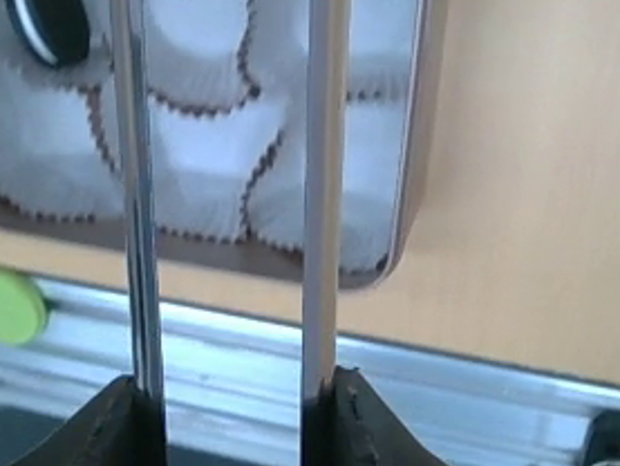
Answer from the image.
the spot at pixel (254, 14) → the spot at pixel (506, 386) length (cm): 20
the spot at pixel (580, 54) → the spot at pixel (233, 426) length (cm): 25
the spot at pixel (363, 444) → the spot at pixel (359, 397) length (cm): 2
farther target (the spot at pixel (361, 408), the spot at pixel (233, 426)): spot at pixel (233, 426)
